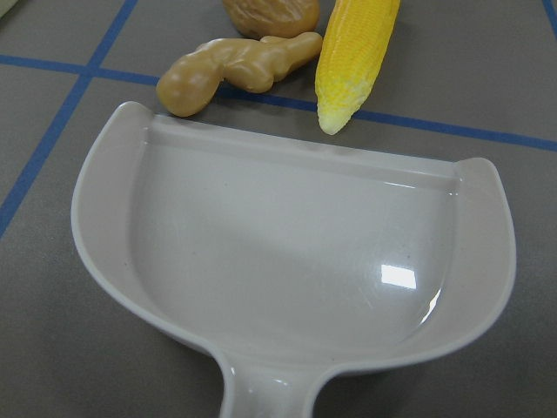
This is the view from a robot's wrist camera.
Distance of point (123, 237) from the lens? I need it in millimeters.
Estimated at 232 mm.
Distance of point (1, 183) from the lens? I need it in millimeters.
Estimated at 251 mm.
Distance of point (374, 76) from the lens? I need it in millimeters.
Estimated at 284 mm.
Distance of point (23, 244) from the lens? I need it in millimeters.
Estimated at 231 mm.
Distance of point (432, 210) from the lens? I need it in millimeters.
Estimated at 261 mm.
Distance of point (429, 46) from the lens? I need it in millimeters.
Estimated at 354 mm.
